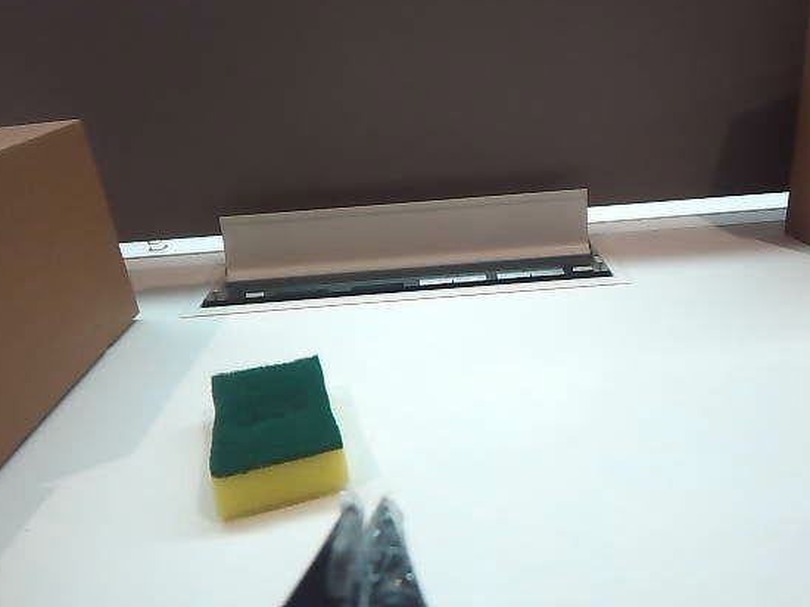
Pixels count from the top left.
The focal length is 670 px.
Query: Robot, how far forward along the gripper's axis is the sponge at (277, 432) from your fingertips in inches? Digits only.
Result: 8.0
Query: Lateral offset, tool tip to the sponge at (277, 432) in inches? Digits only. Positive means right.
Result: -3.3
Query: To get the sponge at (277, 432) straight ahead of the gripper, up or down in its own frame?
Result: down
